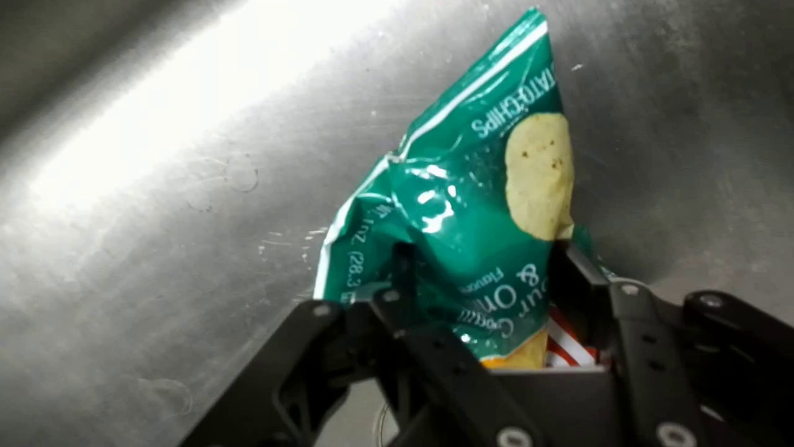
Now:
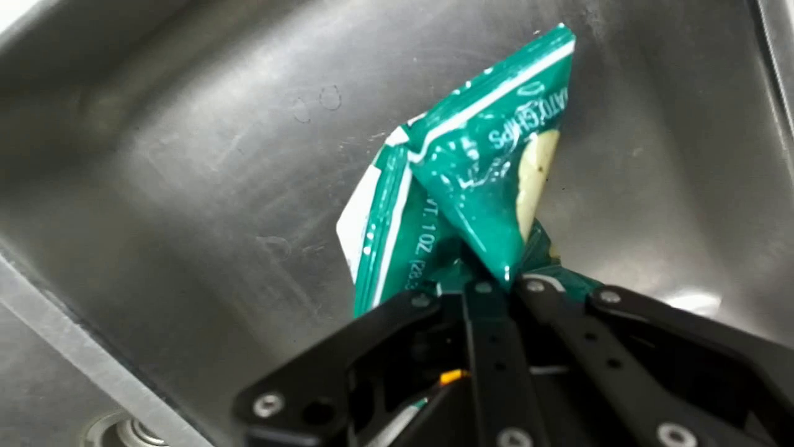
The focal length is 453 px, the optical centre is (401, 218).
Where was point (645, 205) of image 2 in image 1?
hidden
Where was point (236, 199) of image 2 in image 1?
[106, 324]
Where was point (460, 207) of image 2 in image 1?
moved
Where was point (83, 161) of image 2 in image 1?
out of view
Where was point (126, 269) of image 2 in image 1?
out of view
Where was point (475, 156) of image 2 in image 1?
moved
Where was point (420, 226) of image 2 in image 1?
moved
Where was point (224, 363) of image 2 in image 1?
out of view
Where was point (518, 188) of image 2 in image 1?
moved
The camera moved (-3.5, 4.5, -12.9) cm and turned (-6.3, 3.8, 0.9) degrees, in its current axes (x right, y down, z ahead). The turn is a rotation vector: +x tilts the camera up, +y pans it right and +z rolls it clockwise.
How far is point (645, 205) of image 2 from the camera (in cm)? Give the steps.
Same point in image 1: hidden, so can't triangulate
Depth by eye ≈ 35.9 cm
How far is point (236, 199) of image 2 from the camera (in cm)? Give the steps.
Same point in image 1: (106, 324)
Lens distortion: small
With the camera's turn undone = (106, 324) rotated by (6.3, -3.8, -0.9) degrees = (69, 281)
Disparity in x = 69 − 236 = -167 px
Pixels from centre = 69 − 401 = -332 px
Depth = (focal length × move right − pixels from centre × move ahead) ÷ disparity = (453 × (-3.5) − (-332) × (-12.9)) ÷ (-167) = (-1585.5 − 4282.8) ÷ (-167) = -5868.3 ÷ (-167) = 35.1 cm
